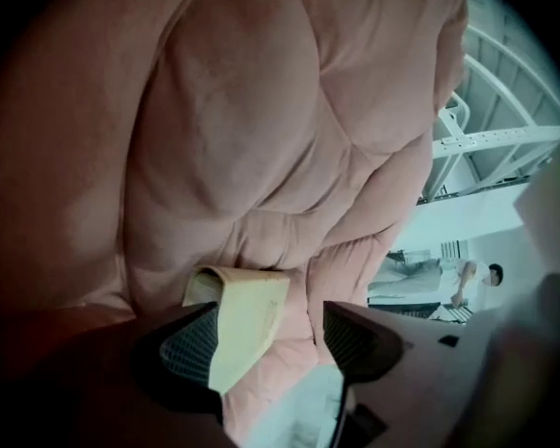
Q: What's the z-distance of pixel (x=316, y=201) from the camera?
A: It's 220 mm away.
Q: What's the camera's distance to pixel (x=383, y=191)?
A: 269 mm from the camera.
Q: Please tell me the depth of pixel (x=390, y=148) as seen from the camera.
A: Somewhere near 198 mm.
Q: Find the depth of pixel (x=367, y=193).
A: Somewhere near 279 mm.
Q: Pixel (x=289, y=341): less than 690 mm from camera? True or false?
A: True.
Q: how far between pixel (x=383, y=191) and pixel (x=316, y=201)
A: roughly 173 mm
Q: How far does the camera sit from pixel (x=399, y=206)?
A: Its depth is about 279 mm.
Q: Say the depth of pixel (x=268, y=257).
A: Looks like 245 mm.
